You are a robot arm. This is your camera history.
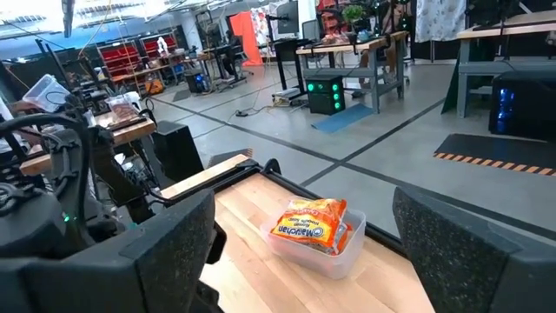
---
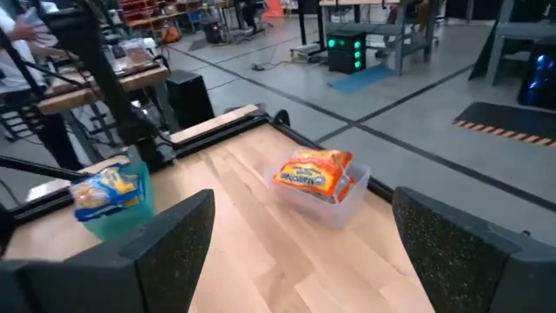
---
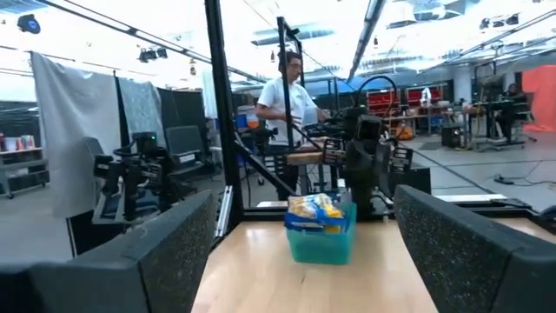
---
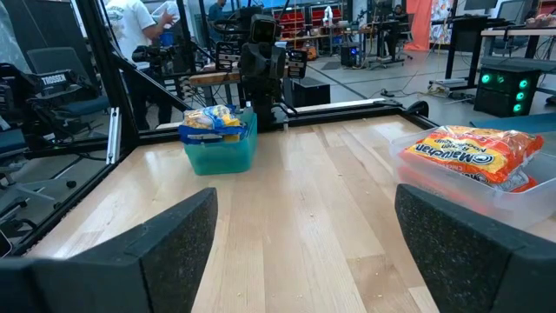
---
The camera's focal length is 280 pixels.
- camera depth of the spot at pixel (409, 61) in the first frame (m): 5.57
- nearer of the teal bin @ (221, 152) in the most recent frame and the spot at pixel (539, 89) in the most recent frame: teal bin @ (221, 152) in the most recent frame
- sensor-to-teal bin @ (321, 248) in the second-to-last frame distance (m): 0.55
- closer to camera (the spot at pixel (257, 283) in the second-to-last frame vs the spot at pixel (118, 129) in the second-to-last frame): spot at pixel (257, 283) in the second-to-last frame
